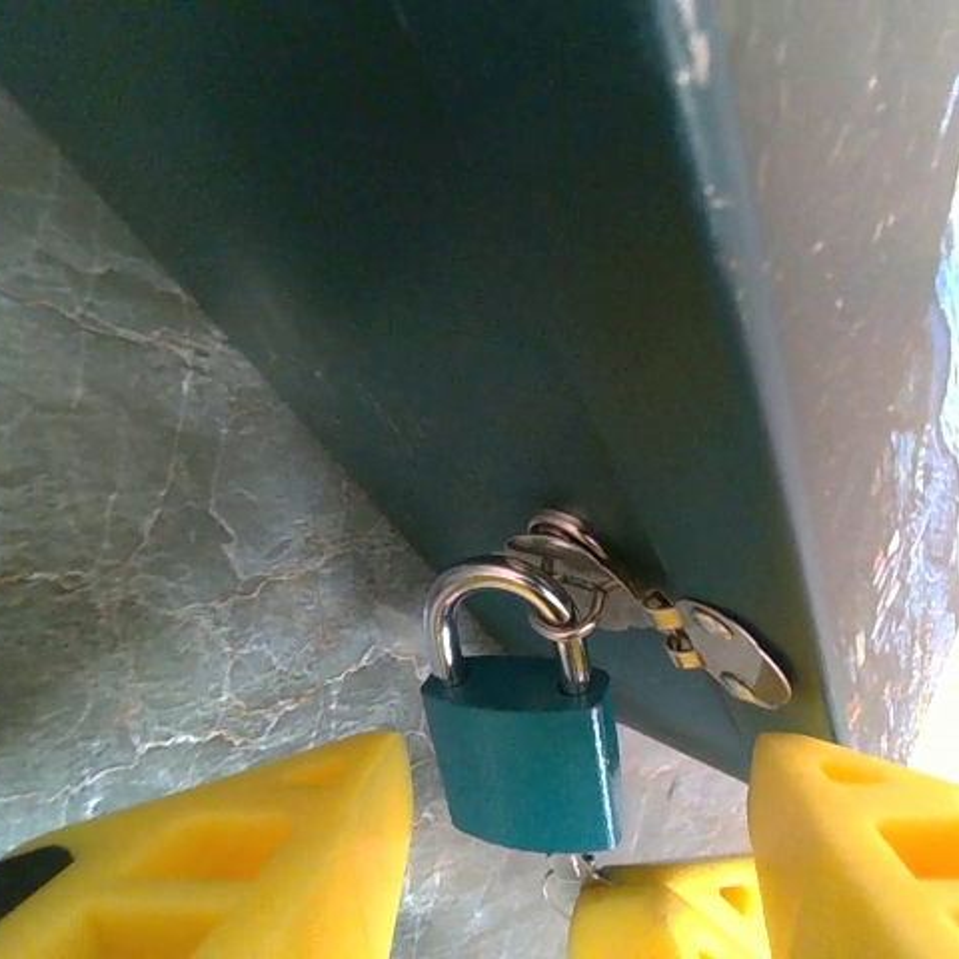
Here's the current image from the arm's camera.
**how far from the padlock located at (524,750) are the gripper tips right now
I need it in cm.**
Roughly 1 centimeter

